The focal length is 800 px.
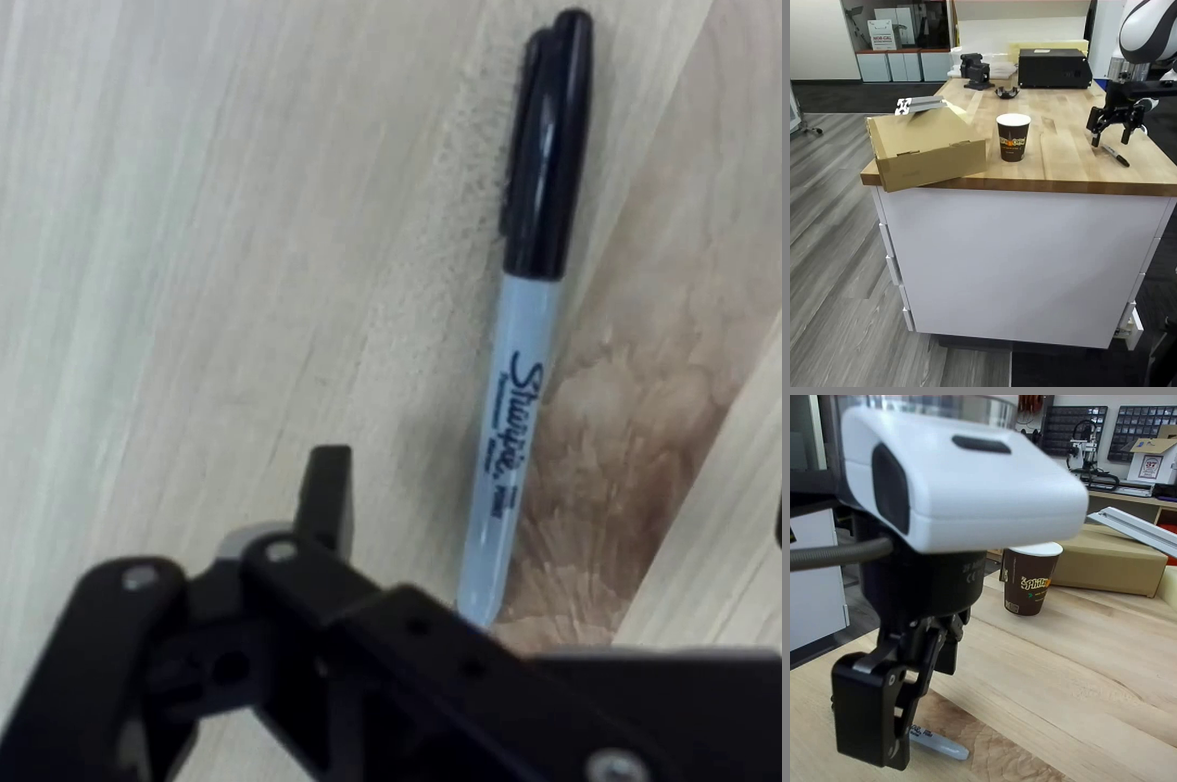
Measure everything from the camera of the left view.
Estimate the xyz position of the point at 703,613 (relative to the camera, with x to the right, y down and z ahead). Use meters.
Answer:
(0.080, 0.057, 0.200)

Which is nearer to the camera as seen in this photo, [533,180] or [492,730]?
[492,730]

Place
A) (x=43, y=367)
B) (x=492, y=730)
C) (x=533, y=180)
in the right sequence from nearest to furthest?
(x=492, y=730), (x=533, y=180), (x=43, y=367)

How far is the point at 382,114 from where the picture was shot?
16.3 centimetres

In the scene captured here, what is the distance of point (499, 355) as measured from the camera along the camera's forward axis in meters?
0.17

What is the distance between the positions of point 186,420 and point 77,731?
10.5 centimetres

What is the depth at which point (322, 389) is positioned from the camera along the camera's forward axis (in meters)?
0.18

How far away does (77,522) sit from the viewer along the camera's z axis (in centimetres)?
19.0

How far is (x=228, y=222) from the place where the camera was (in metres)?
0.17

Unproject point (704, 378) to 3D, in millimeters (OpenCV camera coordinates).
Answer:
(72, -3, 181)

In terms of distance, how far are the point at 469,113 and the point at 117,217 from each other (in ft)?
0.25

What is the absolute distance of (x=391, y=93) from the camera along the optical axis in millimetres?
161

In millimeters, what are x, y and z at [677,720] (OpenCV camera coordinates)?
(31, 36, 85)

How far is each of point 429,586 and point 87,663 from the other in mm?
115

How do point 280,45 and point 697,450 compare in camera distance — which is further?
point 697,450

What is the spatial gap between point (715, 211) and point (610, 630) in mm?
106

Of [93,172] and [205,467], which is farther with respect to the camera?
[205,467]

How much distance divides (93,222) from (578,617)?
0.15 m

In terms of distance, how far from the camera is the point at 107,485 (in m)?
0.19

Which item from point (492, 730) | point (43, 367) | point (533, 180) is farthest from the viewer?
point (43, 367)

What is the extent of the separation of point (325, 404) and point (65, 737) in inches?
4.19

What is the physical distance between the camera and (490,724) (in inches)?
2.96

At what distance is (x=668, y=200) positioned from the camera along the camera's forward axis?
0.17 metres
